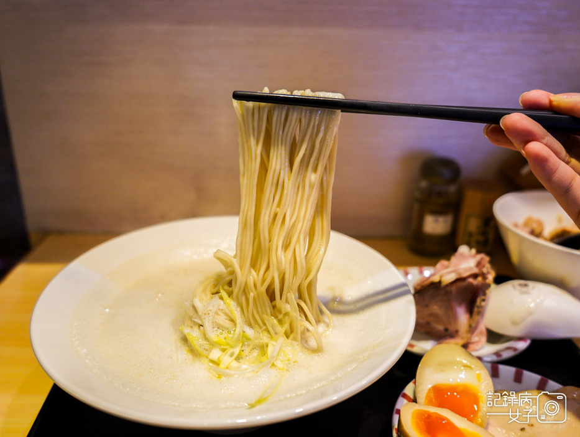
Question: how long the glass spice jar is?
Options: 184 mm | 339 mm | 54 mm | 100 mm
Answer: 100 mm

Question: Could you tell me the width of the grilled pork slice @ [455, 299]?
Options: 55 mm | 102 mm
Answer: 55 mm

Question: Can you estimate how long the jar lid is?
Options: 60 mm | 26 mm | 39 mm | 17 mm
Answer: 39 mm

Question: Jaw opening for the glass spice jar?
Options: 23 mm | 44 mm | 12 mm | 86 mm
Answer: 44 mm

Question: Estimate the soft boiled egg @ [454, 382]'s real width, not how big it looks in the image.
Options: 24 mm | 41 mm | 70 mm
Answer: 41 mm

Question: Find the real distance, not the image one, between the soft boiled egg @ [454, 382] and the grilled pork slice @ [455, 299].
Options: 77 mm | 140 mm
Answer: 77 mm

